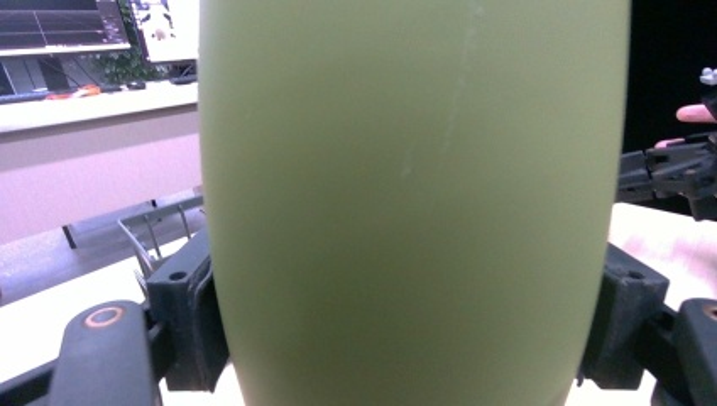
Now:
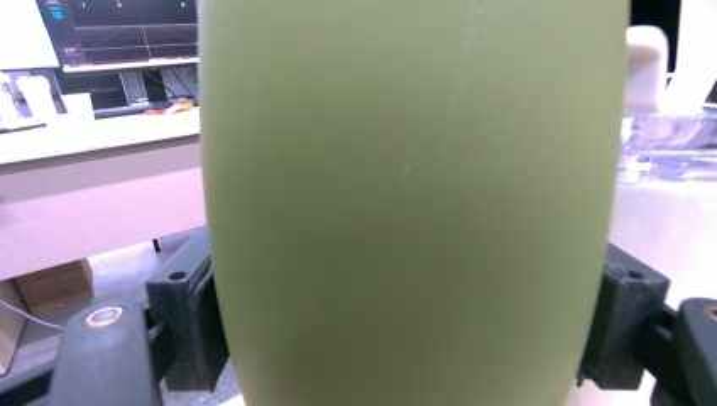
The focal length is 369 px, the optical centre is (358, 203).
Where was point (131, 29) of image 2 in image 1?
[20, 15]
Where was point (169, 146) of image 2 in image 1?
[78, 129]
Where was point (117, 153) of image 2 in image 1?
[19, 137]
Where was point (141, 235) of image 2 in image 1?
[49, 223]
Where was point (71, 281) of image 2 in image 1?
out of view
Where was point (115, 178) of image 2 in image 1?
[19, 163]
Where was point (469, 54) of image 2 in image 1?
moved
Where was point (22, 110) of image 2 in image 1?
out of view
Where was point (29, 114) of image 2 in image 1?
out of view
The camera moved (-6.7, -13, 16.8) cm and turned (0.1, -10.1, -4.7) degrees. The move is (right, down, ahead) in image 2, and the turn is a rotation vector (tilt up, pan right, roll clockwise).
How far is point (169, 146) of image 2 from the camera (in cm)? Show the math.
In image 1: (78, 129)
Lens distortion: small
Corrected for the turn = (78, 129) rotated by (-0.1, 10.1, 4.7) degrees = (175, 119)
Disparity in y = 119 - 146 = -27 px
Pixels from centre = 119 - 203 = -84 px
Depth = (focal length × move down - pixels from centre × move ahead) / disparity = (369 × (-13) - (-84) × 16.8) / (-27) = (-4797 - (-1411.2)) / (-27) = -3385.8 / (-27) = 125.4 cm
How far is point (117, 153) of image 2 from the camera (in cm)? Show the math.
In image 1: (19, 137)
Lens distortion: small
Corrected for the turn = (19, 137) rotated by (-0.1, 10.1, 4.7) degrees = (129, 124)
Disparity in y = 124 - 153 = -29 px
Pixels from centre = 124 - 203 = -79 px
Depth = (focal length × move down - pixels from centre × move ahead) / disparity = (369 × (-13) - (-79) × 16.8) / (-29) = (-4797 - (-1327.2)) / (-29) = -3469.8 / (-29) = 119.6 cm
